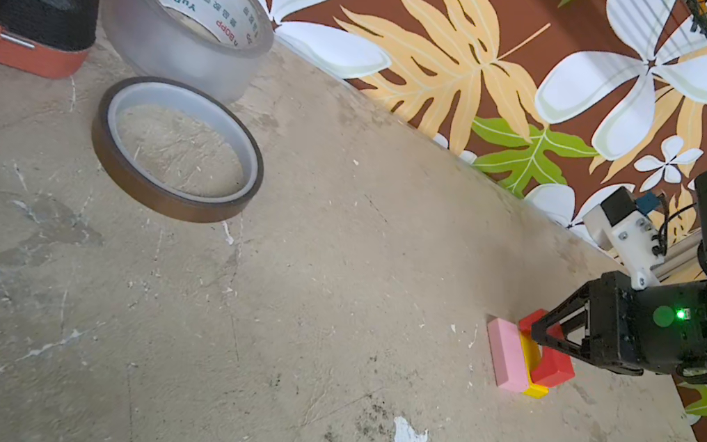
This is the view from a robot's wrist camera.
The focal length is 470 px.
What's the range from the camera to the yellow block at 531,367?
Answer: Around 0.403 m.
how far away is the yellow block at 531,367 from pixel 437,120
Answer: Around 0.304 m.
Estimate the distance that separates pixel 677,347 and pixel 133,140.
Answer: Around 0.379 m.
Tell me the distance between the camera and pixel 628,177.
Answer: Around 0.634 m.
